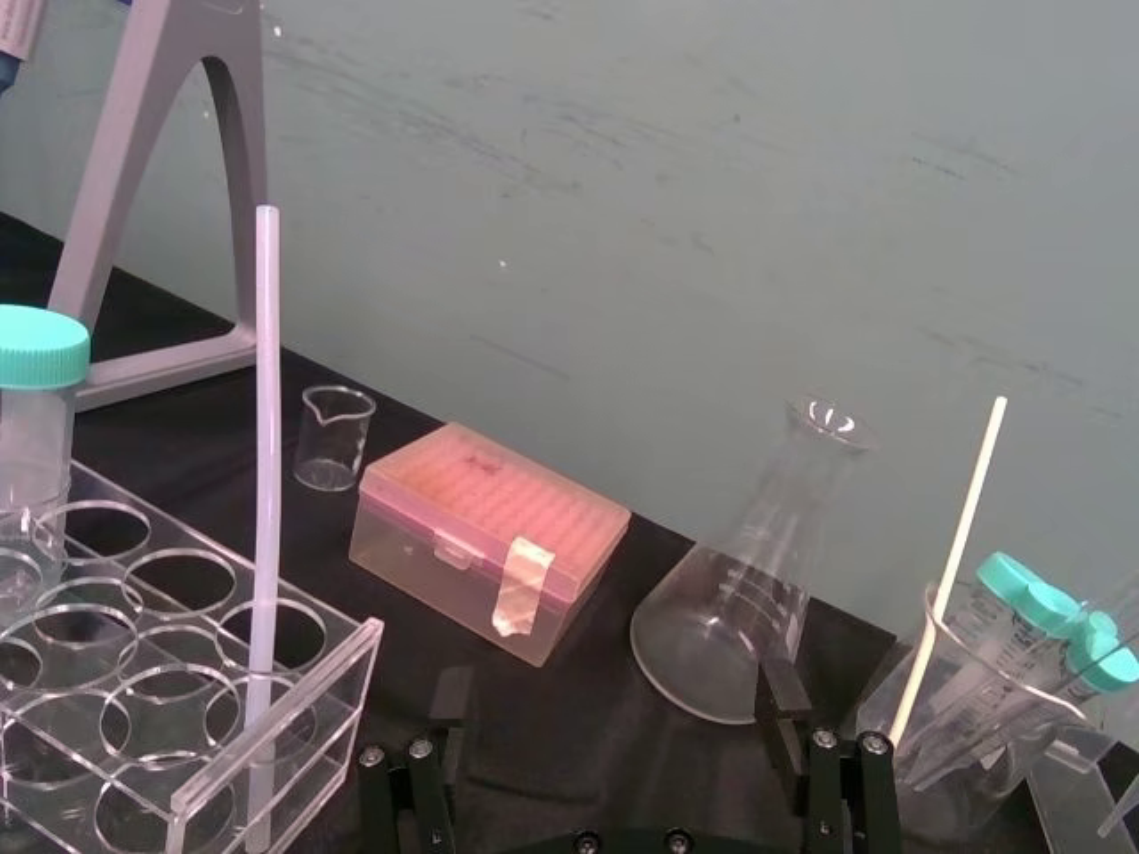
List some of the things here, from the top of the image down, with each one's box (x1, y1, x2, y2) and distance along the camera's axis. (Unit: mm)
gray pipette stand: [50, 0, 267, 409], 334 mm
white stirring stick: [246, 206, 281, 854], 214 mm
small glass beaker: [294, 386, 376, 491], 376 mm
white stirring stick: [888, 397, 1007, 745], 322 mm
glass Erlenmeyer flask: [630, 399, 872, 724], 323 mm
pink pipette tip box: [351, 423, 630, 665], 319 mm
small glass beaker: [856, 587, 1086, 843], 289 mm
gray pipette stand: [1027, 728, 1135, 854], 343 mm

